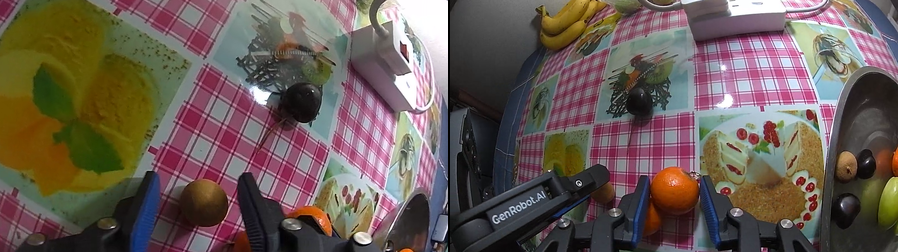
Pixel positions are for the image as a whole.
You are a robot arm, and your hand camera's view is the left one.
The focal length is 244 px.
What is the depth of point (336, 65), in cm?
18.9
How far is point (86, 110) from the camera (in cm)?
11.8
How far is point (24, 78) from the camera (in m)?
0.11
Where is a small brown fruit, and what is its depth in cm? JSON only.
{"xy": [204, 202], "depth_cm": 11.3}
